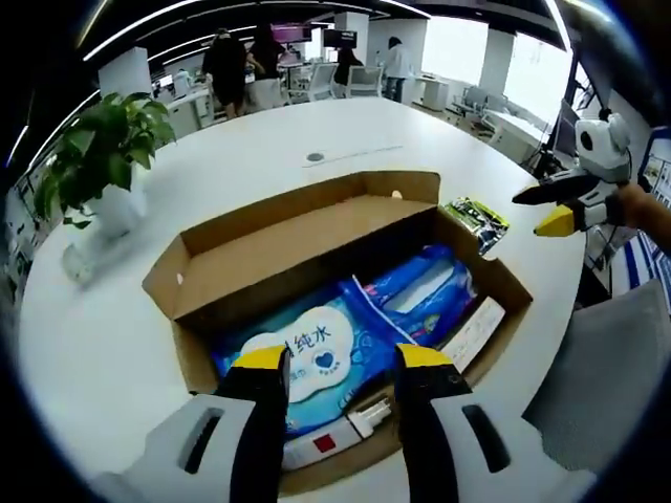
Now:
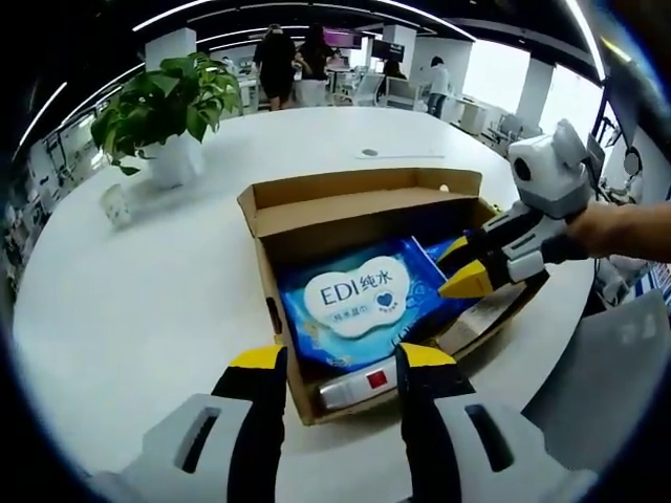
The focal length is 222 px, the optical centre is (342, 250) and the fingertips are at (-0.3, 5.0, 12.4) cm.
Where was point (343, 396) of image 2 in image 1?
[292, 459]
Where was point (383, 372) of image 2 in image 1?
[330, 435]
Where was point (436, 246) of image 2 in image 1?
[389, 276]
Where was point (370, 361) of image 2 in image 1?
[316, 424]
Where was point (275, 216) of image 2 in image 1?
[204, 270]
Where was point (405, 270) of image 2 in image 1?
[346, 320]
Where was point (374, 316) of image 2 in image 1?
[315, 380]
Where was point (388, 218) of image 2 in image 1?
[323, 259]
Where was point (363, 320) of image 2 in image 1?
[303, 385]
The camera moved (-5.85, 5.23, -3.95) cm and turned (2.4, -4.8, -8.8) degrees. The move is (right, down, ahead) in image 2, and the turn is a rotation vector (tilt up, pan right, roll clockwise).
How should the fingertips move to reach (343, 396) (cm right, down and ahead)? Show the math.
Match in image 1: (292, 459)
Lens distortion: too large to triangulate
Depth by eye ≈ 15.5 cm
Right of the camera ≈ 0.0 cm
Down from the camera ≈ 12.1 cm
From the fingertips = (right, down, depth) - fingertips = (0.0, 12.1, 15.5) - (-0.3, 5.0, 12.4) = (0.3, 7.1, 3.1) cm
Between the fingers? no
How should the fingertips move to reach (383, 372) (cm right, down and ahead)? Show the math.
Match in image 1: (330, 435)
Lens distortion: too large to triangulate
Depth by eye ≈ 17.1 cm
Right of the camera ≈ 3.5 cm
Down from the camera ≈ 10.7 cm
From the fingertips = (right, down, depth) - fingertips = (3.5, 10.7, 17.1) - (-0.3, 5.0, 12.4) = (3.8, 5.7, 4.7) cm
Between the fingers? no
